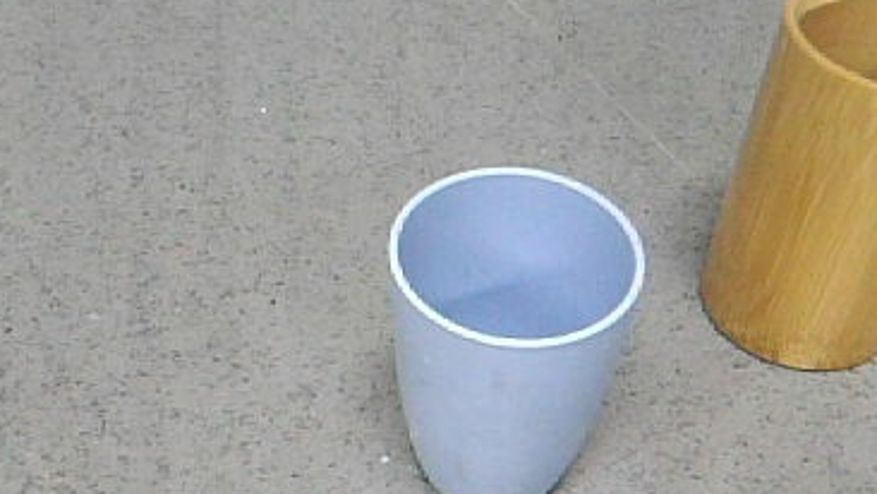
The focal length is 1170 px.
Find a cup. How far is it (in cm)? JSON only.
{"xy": [513, 264], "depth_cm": 40.6}
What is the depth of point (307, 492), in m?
0.424
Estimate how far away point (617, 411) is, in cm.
45.6
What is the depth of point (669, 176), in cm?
55.1
